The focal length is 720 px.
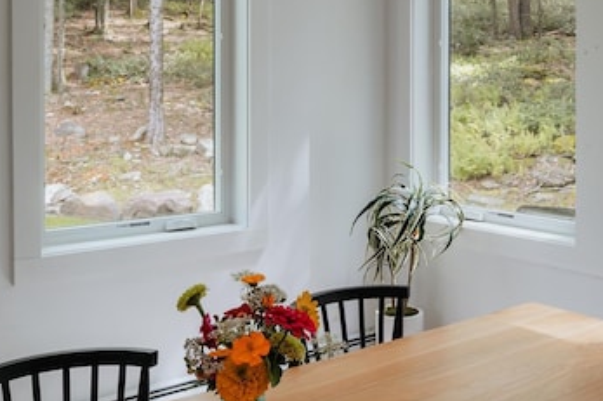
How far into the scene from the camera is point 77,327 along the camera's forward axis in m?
2.60

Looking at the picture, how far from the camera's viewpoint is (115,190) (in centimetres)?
277

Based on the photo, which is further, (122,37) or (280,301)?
(122,37)

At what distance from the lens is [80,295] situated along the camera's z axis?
2594mm

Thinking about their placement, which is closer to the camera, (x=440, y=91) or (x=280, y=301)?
(x=280, y=301)

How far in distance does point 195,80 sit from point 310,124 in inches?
21.4

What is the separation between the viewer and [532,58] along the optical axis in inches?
113

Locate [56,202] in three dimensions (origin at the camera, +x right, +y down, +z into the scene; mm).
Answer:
(-889, 3, 2621)

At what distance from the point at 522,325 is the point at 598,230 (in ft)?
2.63

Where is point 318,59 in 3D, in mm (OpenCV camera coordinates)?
(77, -624, 3135)

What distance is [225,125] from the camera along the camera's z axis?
3002 millimetres

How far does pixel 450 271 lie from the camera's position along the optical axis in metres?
3.16

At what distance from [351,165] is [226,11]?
0.91 metres

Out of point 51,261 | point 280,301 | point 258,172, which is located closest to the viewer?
point 280,301

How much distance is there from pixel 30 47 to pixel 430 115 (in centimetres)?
178

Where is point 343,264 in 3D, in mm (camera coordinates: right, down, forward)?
(192, 291, 3337)

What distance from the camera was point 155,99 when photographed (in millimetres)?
2831

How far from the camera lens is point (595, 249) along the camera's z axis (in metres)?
2.58

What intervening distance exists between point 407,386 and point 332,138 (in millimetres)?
1794

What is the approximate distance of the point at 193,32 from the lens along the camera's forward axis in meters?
2.90

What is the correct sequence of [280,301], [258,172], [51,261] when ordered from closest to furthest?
[280,301], [51,261], [258,172]

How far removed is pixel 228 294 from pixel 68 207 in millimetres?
726

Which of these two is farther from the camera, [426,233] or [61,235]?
[426,233]
